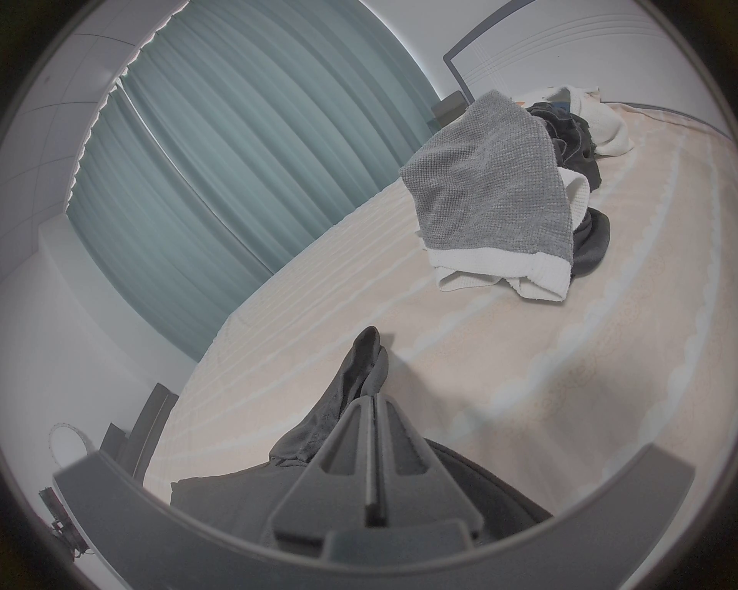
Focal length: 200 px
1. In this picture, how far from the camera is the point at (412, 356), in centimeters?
16.6 centimeters.
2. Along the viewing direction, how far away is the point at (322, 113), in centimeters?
94.8 centimeters.
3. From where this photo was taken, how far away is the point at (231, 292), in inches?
58.0 inches.
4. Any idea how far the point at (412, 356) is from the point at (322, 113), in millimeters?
1440 millimeters.
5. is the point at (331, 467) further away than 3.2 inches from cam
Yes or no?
No.
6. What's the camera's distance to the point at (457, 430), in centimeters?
10.3 centimeters.
